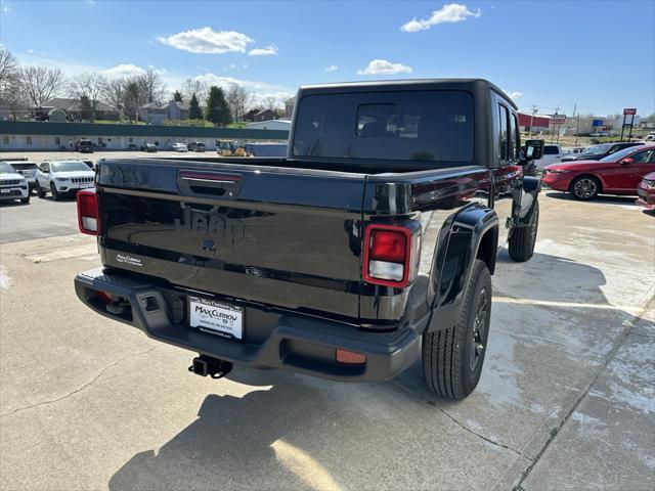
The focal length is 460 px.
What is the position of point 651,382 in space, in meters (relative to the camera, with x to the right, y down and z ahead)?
(2.35, 0.99, 3.32)

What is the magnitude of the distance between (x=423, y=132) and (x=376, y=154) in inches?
17.3

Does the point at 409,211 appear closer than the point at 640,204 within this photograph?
Yes

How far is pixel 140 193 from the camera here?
2572 millimetres

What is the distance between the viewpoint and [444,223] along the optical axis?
7.88 feet

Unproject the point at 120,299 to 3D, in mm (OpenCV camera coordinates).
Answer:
(-1226, 318, 2707)

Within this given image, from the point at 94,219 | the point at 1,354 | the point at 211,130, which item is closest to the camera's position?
the point at 94,219

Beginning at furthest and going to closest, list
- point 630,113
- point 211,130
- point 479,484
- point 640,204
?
point 211,130 > point 630,113 > point 640,204 > point 479,484

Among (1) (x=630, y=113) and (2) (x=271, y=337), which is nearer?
(2) (x=271, y=337)

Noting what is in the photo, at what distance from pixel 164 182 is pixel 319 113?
6.77 feet

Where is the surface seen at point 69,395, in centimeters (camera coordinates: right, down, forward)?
(-176, 102, 311)

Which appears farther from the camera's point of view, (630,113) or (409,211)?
(630,113)

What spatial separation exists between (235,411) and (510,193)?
10.5 ft

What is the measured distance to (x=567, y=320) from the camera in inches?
176

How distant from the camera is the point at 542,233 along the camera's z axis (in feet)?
29.5

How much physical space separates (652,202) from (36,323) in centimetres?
1187

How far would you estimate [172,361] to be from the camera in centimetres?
359

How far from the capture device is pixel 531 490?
2.26 metres

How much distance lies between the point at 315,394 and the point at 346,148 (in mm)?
2084

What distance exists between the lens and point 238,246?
90.2 inches

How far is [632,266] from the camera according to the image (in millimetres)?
6543

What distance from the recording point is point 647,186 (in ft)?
34.4

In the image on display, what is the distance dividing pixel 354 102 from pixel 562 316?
2936 millimetres
